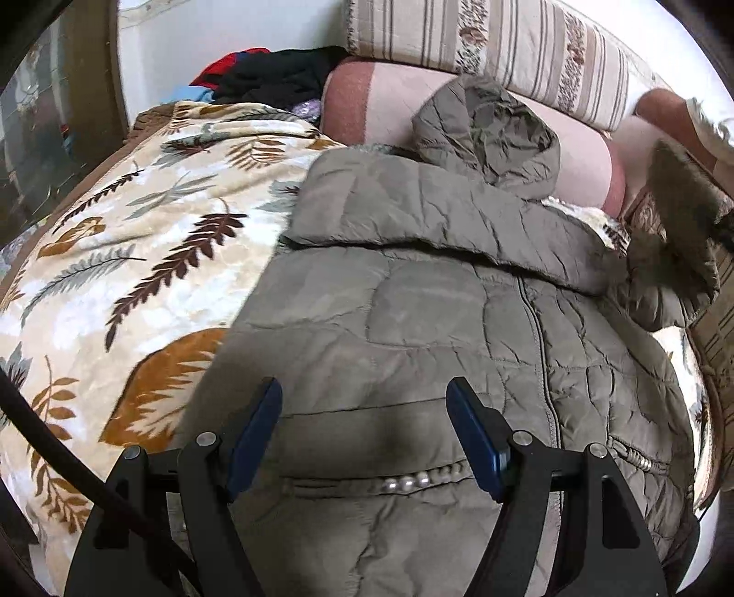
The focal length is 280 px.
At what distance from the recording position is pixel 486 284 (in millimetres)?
257

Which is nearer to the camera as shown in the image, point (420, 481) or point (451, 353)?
point (420, 481)

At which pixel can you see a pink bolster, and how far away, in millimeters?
(381, 95), 455 millimeters

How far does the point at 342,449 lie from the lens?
14.8 centimetres

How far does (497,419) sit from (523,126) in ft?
1.90

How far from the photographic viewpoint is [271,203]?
336mm

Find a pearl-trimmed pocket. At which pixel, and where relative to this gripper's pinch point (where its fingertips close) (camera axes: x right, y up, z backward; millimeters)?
(413, 483), offset (28, -67, -8)

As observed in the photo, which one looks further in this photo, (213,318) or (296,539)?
(213,318)

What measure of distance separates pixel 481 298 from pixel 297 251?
0.17 m

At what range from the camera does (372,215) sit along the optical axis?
0.788ft

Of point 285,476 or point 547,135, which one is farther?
point 547,135

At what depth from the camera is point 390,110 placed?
469 millimetres

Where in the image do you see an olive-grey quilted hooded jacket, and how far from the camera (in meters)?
(435, 294), 0.231 meters

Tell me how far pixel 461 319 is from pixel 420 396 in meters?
0.08

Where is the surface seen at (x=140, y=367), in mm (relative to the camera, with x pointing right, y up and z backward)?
(-188, -51, -178)

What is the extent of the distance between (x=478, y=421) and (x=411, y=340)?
0.12m

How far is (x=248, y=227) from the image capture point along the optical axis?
296 millimetres

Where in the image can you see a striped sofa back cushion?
[505, 41]

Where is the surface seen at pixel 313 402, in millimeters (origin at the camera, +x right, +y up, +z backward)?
(-31, -58, -163)

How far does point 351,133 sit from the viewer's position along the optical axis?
512mm

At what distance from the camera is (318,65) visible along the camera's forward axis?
1.608ft

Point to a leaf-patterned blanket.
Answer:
(115,257)
